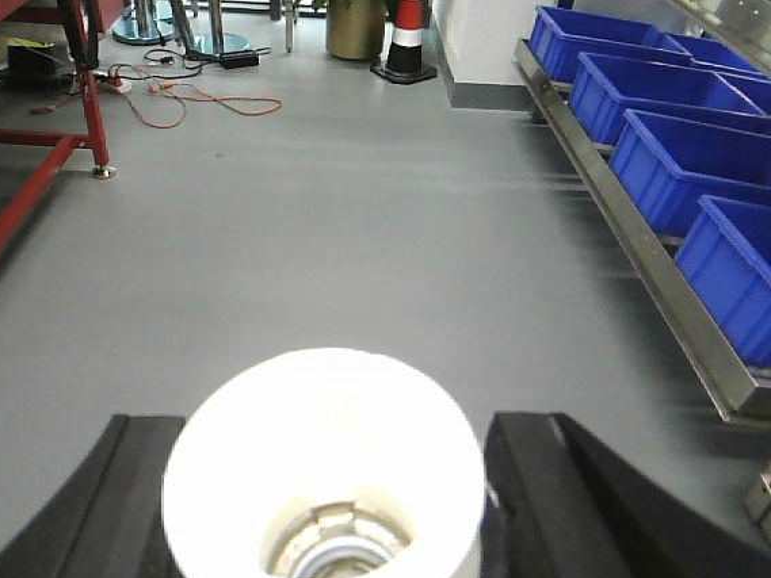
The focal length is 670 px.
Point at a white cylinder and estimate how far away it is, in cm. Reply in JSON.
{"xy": [315, 429], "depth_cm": 11.7}
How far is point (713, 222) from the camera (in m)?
1.397
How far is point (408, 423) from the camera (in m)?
0.115
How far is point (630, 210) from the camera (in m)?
1.692
